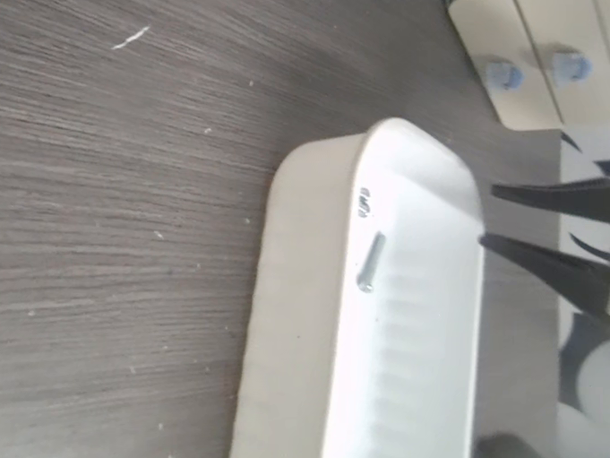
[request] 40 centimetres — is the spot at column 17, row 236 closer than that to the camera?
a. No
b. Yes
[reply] b. Yes
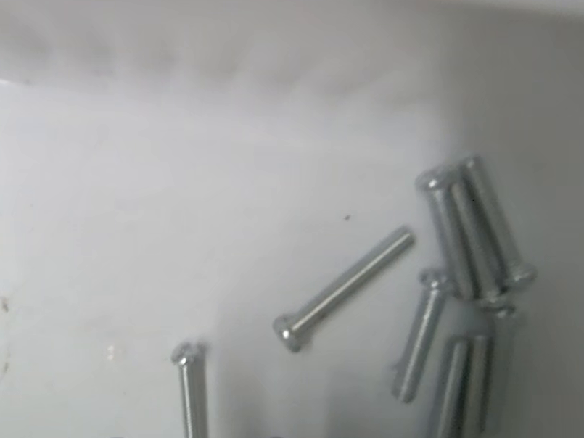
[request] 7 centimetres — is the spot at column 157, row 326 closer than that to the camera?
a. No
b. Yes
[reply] a. No
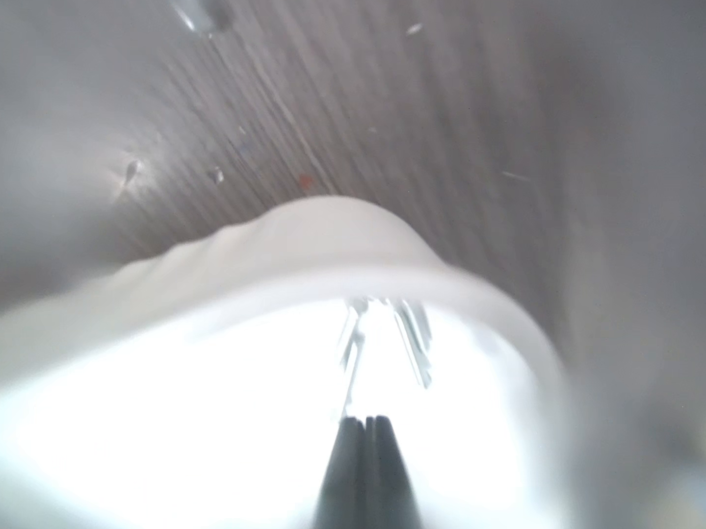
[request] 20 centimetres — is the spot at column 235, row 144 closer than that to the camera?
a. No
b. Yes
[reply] b. Yes
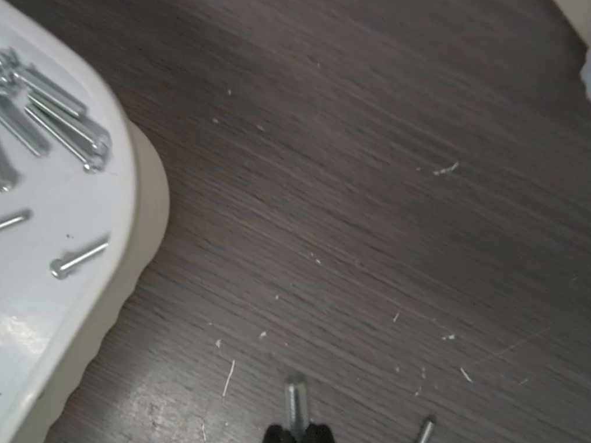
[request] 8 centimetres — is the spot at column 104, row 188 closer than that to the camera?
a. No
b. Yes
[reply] a. No
